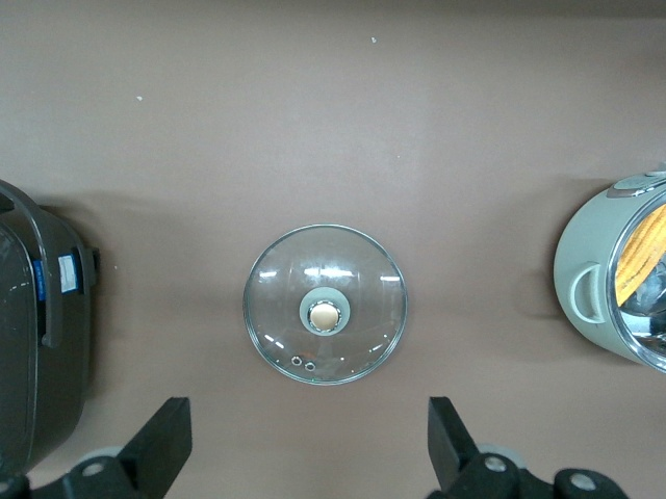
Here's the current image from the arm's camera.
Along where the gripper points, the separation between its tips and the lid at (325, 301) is 38.0 cm.
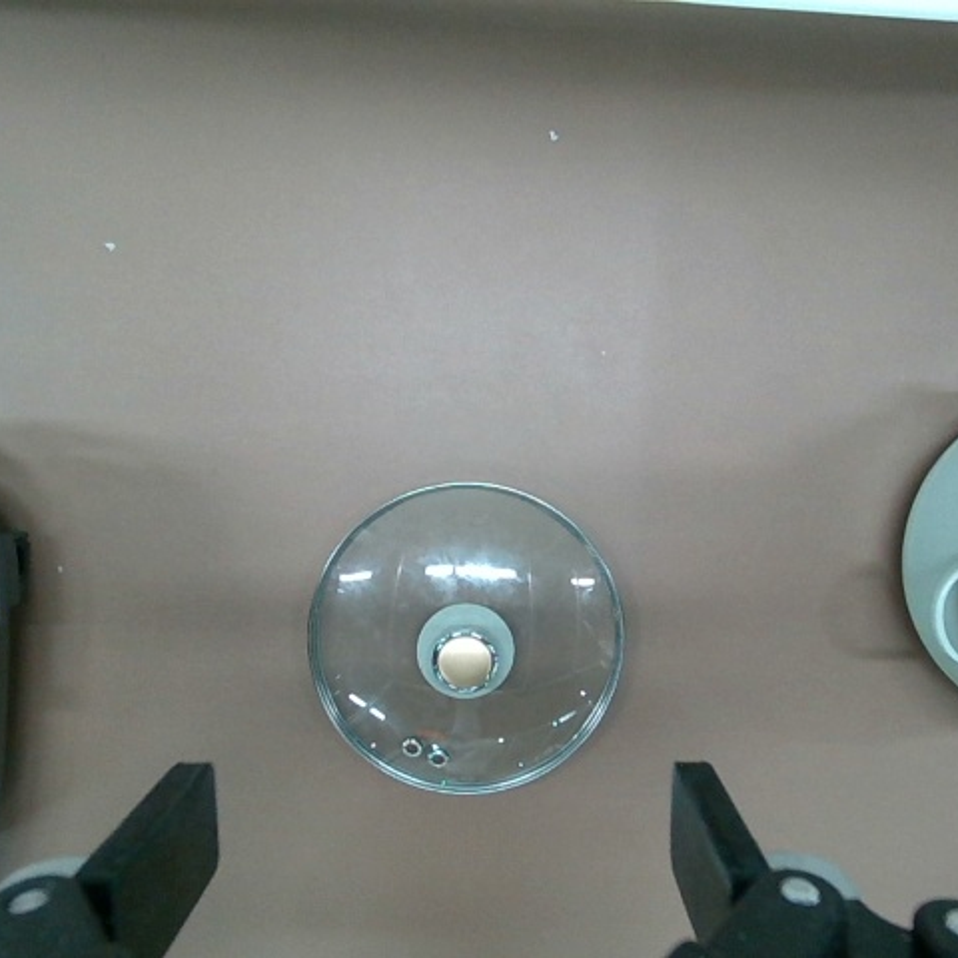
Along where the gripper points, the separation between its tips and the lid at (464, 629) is 37.7 cm.
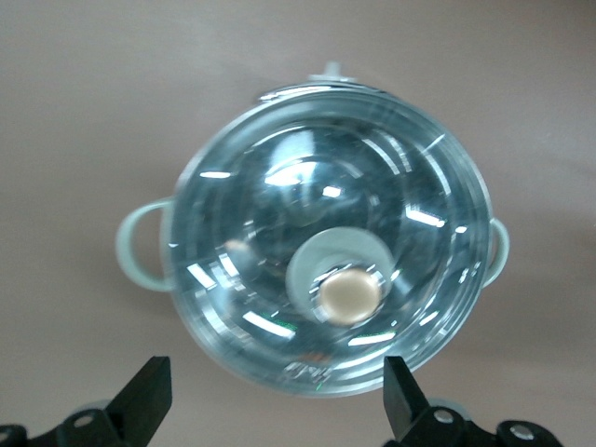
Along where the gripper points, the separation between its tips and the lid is 7.3 cm.
